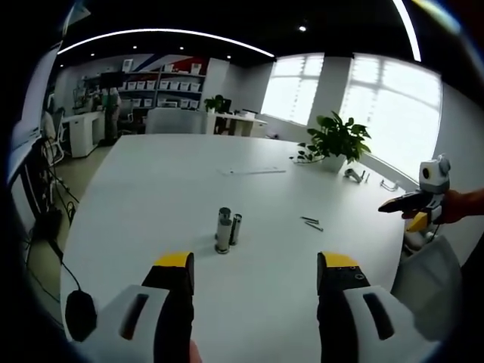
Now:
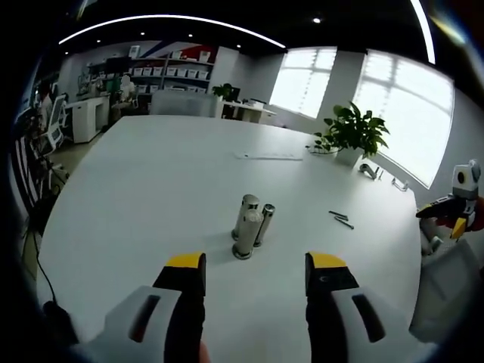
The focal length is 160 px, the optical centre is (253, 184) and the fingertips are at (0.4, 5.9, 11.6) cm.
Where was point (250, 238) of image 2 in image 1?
[226, 239]
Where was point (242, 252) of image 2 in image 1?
[221, 248]
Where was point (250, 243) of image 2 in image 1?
[226, 242]
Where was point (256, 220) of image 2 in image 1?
[229, 225]
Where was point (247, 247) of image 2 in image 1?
[224, 245]
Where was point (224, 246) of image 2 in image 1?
[208, 245]
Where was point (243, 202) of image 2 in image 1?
[219, 213]
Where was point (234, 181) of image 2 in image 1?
[219, 195]
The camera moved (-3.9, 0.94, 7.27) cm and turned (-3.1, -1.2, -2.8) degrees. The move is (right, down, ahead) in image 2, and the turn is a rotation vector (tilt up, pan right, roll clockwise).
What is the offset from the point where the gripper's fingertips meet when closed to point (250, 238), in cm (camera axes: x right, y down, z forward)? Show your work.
Match in image 1: (226, 239)
Lens distortion: too large to triangulate
Estimated depth: about 17.0 cm
Right of the camera: about -0.3 cm
Down from the camera: about 6.0 cm
From the fingertips = (right, down, depth) - fingertips = (-0.3, 6.0, 17.0) - (0.4, 5.9, 11.6) = (-0.7, 0.1, 5.4) cm
Is that point where the fingertips would close? no
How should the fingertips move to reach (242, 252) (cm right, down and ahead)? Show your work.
Match in image 1: (221, 248)
Lens distortion: too large to triangulate
Estimated depth: about 18.0 cm
Right of the camera: about -1.3 cm
Down from the camera: about 8.1 cm
From the fingertips = (right, down, depth) - fingertips = (-1.3, 8.1, 18.0) - (0.4, 5.9, 11.6) = (-1.7, 2.2, 6.4) cm
Is that point where the fingertips would close? no
